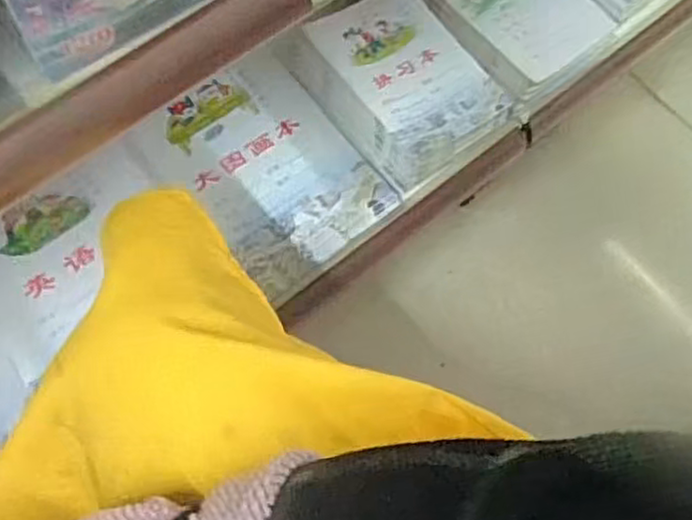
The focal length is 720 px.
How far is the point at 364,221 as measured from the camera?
712 mm

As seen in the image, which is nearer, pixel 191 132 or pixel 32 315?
pixel 32 315

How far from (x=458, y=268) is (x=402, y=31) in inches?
11.75

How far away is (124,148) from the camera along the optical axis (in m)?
0.704

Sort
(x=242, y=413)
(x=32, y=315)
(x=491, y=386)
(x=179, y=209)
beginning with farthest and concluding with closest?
(x=491, y=386), (x=32, y=315), (x=179, y=209), (x=242, y=413)

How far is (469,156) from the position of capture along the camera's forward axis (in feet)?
2.478

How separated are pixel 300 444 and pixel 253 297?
5.04 inches

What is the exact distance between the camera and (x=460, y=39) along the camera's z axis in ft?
2.529

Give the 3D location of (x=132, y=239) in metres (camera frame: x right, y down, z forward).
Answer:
(-0.137, -0.012, 0.463)

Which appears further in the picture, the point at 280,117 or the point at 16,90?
the point at 280,117

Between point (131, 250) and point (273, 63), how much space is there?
396 millimetres

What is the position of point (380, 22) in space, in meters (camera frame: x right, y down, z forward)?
(0.035, -0.244, 0.767)

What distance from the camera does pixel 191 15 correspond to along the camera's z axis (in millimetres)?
436

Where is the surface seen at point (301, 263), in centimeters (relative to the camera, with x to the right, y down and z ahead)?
(-4.3, 0.4, 69.0)

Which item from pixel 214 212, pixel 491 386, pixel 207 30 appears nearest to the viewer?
pixel 207 30

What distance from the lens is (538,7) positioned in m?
0.806

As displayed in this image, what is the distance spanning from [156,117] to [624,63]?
0.574 m

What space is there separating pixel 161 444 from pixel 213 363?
5.3 centimetres

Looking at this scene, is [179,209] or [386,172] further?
[386,172]

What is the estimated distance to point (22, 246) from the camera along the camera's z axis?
65.0cm

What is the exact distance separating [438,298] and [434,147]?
9.84 inches

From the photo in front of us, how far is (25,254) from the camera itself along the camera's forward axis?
0.646 meters

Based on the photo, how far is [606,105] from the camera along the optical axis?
3.522ft
